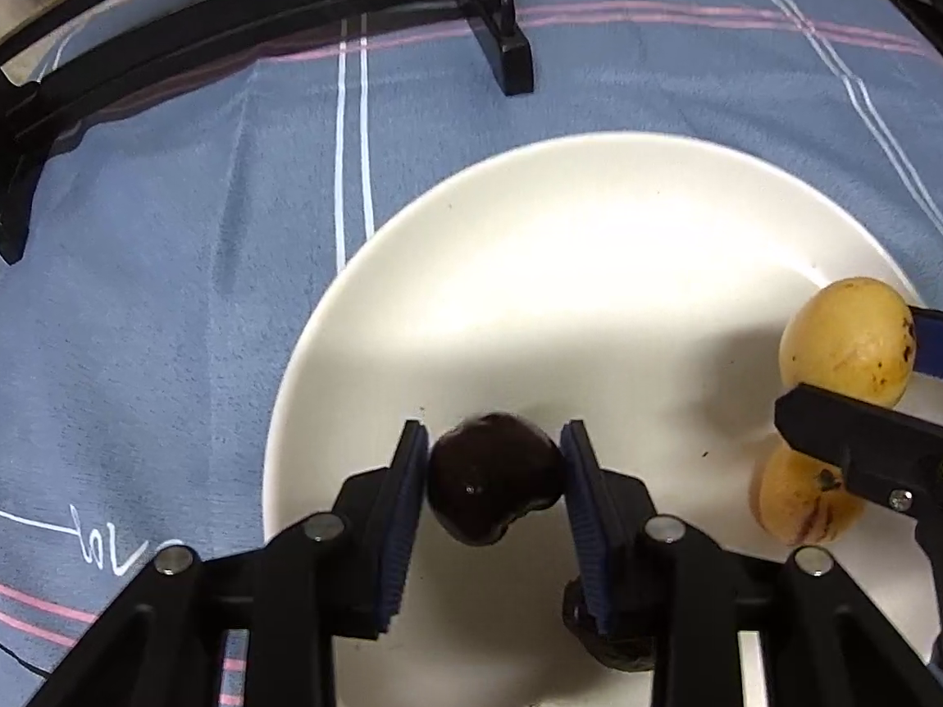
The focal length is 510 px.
From this photo, how wide is the dark purple fruit at pixel (493, 471)? In cm, please. Reply in plain English. -> About 3.1 centimetres, judging by the image.
Compare the depth of the white plate and the small tan fruit at pixel (849, 341). Which is farther? Reply in plain English. -> The more distant is the white plate.
